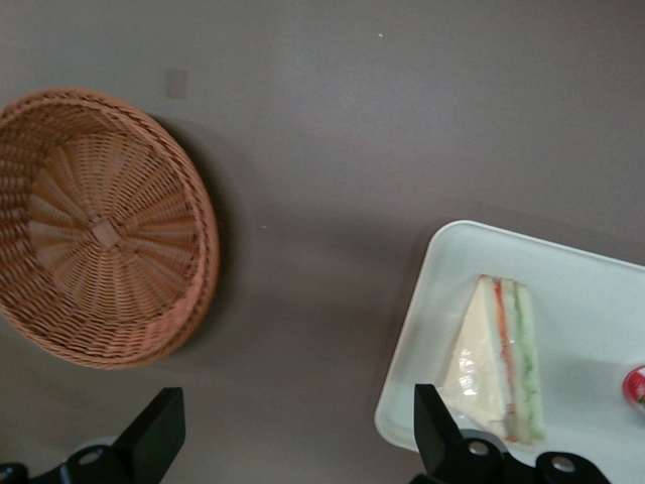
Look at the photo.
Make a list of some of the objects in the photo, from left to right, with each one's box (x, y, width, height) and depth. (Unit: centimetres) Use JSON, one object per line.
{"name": "brown wicker basket", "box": [0, 89, 220, 279], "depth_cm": 44.6}
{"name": "white plastic tray", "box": [375, 221, 270, 262], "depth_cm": 38.9}
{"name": "wrapped sandwich", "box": [439, 275, 105, 170], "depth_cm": 34.3}

